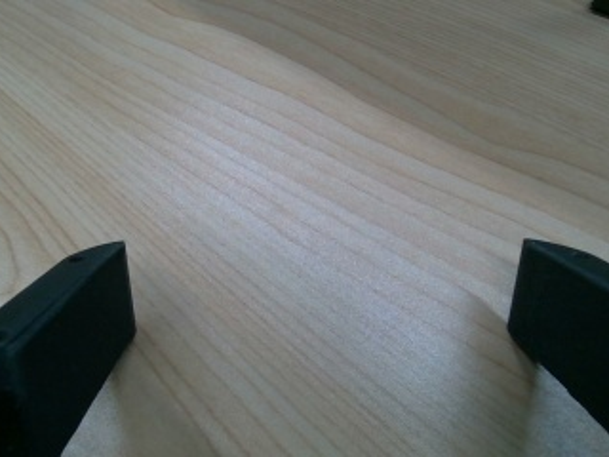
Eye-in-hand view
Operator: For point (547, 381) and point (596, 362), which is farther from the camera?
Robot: Point (547, 381) is the more distant one.
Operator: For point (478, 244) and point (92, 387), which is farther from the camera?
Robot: Point (478, 244) is the more distant one.
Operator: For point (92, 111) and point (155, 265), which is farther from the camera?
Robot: Point (92, 111) is the more distant one.
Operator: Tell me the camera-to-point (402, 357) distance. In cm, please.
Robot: The camera is 10.7 centimetres from point (402, 357).
